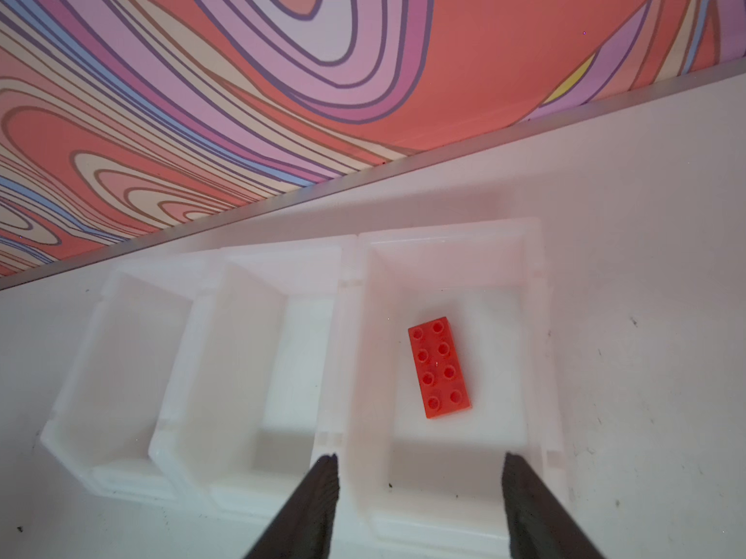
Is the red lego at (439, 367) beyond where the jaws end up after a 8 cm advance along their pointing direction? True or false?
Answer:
True
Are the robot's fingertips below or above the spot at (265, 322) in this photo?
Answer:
Below
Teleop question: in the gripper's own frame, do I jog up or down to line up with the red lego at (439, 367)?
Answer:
down
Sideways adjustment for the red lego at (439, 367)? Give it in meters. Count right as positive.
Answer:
+0.019
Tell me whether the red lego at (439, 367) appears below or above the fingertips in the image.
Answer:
Above
